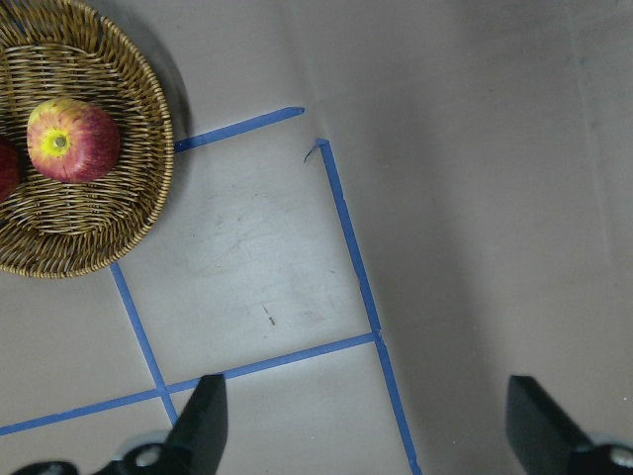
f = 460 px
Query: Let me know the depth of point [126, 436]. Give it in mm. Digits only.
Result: 483
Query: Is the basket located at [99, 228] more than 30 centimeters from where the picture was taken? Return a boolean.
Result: True
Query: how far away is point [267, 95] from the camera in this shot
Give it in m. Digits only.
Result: 0.405
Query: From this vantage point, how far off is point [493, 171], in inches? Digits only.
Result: 16.2
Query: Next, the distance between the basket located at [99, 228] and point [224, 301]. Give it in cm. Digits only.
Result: 13.3
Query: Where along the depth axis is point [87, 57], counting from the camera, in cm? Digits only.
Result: 39.9
